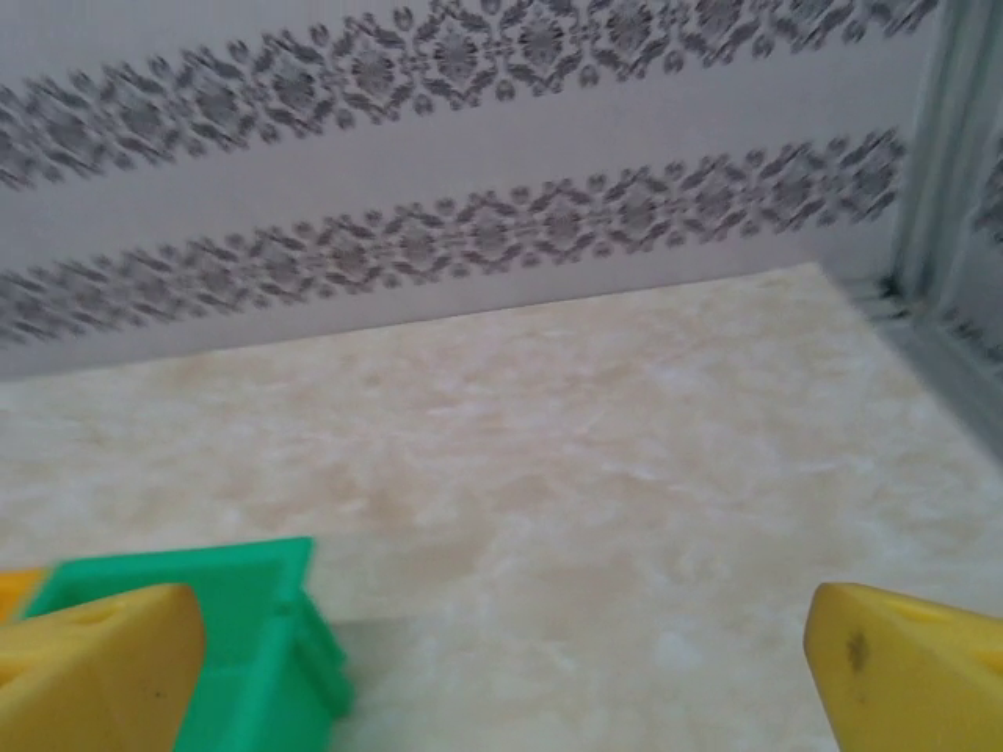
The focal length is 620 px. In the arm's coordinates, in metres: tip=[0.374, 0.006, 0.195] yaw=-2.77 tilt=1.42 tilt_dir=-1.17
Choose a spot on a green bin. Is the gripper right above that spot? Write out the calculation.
Green bin: at (235, 627)
Spot straight below the gripper: below the picture
Error right in the picture ~ -0.153 m
Error up in the picture ~ 0.110 m
Picture right, in the arm's axes = (cos(yaw), sin(yaw)) = (cos(-2.77), sin(-2.77)) = (-0.932, -0.363)
Picture up, in the arm's axes = (-sin(yaw), cos(yaw)) = (0.363, -0.932)
Move = error right * picture right + error up * picture up = -0.153 * (-0.932, -0.363) + 0.110 * (0.363, -0.932) = (0.183, -0.047) m
Target = tip + move = (0.374, 0.006) + (0.183, -0.047) = (0.557, -0.041) m
Length of the move = sqrt(0.183**2 + (-0.047)**2) = 0.189 m
Lined up (within 0.02 m)? 0.189 >= 0.02, so no
